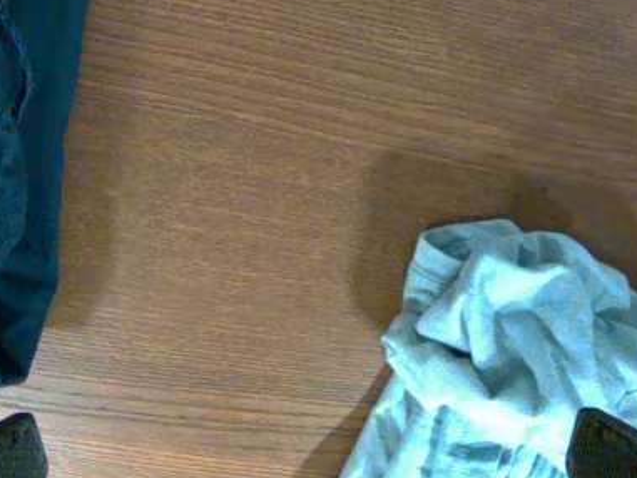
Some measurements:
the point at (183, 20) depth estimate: 26.8 cm
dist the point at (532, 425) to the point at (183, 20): 25.1 cm
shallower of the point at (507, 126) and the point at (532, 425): the point at (532, 425)
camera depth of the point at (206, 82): 27.2 cm
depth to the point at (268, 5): 27.1 cm
